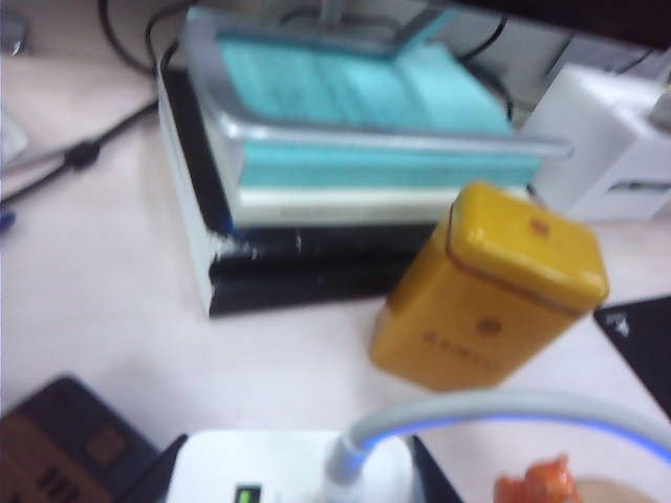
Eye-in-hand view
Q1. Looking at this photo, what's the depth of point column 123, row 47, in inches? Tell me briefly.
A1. 17.2 in or so.

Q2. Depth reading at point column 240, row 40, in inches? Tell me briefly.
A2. 14.3 in, roughly.

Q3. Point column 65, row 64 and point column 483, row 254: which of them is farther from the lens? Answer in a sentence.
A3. That's point column 65, row 64.

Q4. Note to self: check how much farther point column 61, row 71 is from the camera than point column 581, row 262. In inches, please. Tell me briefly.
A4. About 7.0 in.

